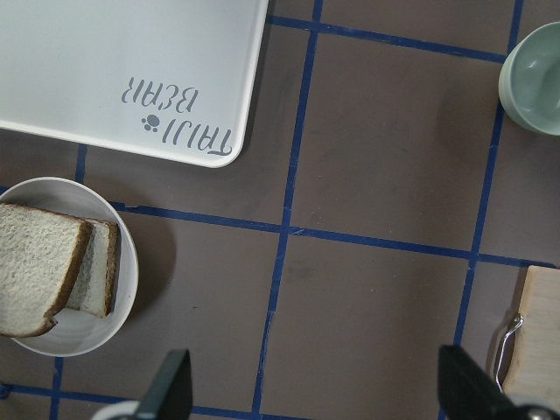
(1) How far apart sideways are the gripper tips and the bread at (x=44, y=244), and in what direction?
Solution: Left by 27.5 cm.
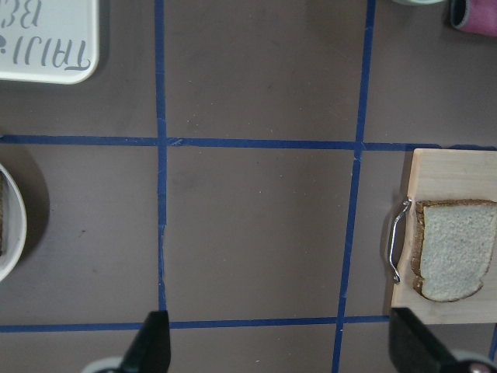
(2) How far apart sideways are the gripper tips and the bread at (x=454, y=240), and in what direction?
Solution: Right by 24.8 cm.
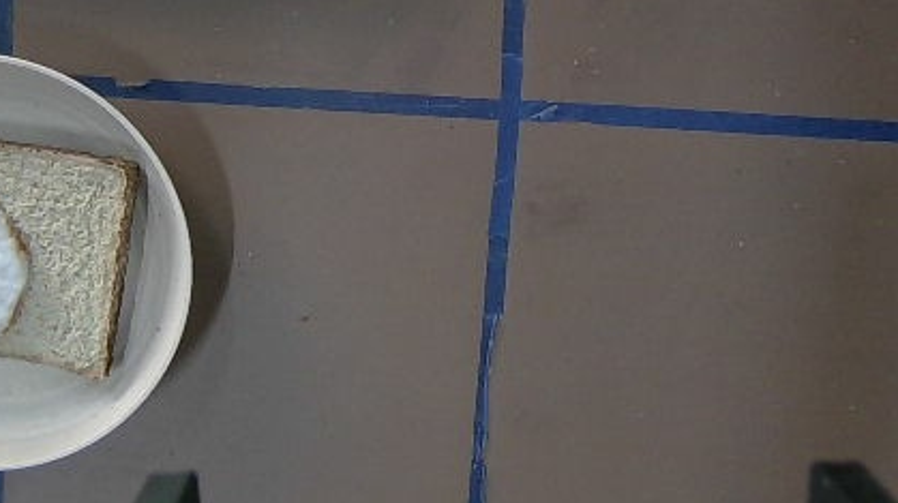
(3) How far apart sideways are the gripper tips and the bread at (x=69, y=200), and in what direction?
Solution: Left by 17.9 cm.
